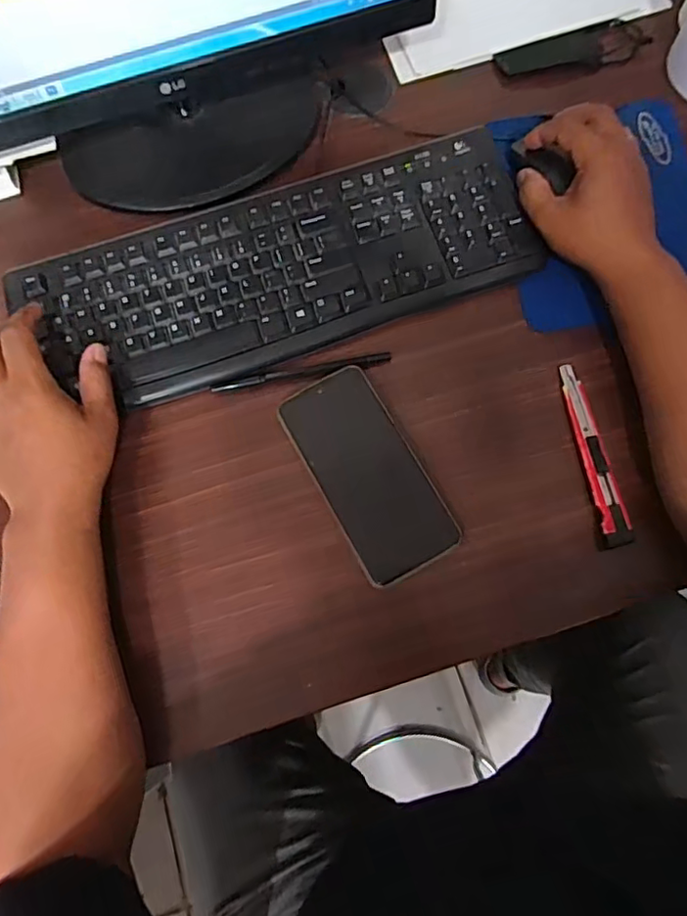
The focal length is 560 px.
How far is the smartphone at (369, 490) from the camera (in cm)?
42.9
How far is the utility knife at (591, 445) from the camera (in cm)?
43.0
